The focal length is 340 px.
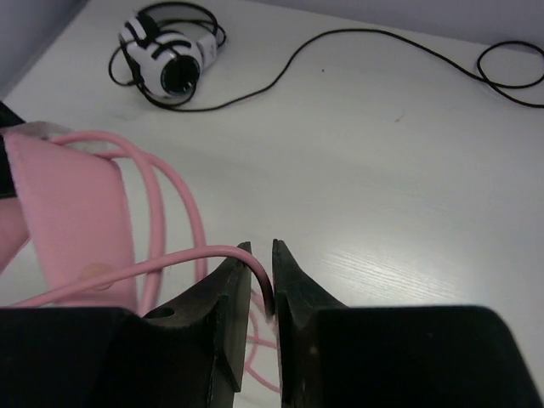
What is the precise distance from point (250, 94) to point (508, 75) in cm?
39.9

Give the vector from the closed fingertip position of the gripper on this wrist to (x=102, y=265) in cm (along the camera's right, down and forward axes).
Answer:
(-7.2, 0.8, 0.2)

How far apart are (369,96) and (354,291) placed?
29.9 cm

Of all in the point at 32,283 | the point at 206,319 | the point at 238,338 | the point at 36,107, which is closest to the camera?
the point at 206,319

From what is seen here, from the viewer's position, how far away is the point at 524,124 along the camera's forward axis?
0.472 meters

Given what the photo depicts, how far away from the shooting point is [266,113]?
519mm

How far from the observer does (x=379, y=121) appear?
0.495 metres

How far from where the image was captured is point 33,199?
143 millimetres

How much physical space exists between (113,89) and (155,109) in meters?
0.095

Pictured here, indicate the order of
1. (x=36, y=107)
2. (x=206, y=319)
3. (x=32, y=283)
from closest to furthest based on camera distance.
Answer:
(x=206, y=319) < (x=32, y=283) < (x=36, y=107)

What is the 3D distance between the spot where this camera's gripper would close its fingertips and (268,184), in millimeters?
322

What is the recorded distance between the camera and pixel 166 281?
42.2cm

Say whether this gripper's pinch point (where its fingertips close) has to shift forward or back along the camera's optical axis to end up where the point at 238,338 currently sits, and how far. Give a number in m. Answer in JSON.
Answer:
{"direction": "back", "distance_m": 0.048}

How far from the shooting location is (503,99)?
1.615 ft

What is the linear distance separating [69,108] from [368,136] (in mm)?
490

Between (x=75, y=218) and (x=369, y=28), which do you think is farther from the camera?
(x=369, y=28)

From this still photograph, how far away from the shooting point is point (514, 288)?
0.384 meters

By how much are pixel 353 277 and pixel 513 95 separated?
372 millimetres

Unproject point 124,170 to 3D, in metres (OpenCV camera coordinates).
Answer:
(-0.222, -0.054, 0.497)

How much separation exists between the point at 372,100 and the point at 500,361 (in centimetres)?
52.9

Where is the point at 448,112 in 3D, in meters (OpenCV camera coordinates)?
(0.258, -0.138, 0.491)

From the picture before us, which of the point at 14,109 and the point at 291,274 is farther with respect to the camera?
the point at 14,109

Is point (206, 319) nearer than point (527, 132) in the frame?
Yes

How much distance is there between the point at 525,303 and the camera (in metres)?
0.377

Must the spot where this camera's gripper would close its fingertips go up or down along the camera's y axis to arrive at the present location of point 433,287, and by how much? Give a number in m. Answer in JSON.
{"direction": "down", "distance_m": 0.077}

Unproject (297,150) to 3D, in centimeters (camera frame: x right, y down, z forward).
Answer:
(3.5, -8.0, 48.7)

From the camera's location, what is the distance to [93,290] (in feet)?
0.462
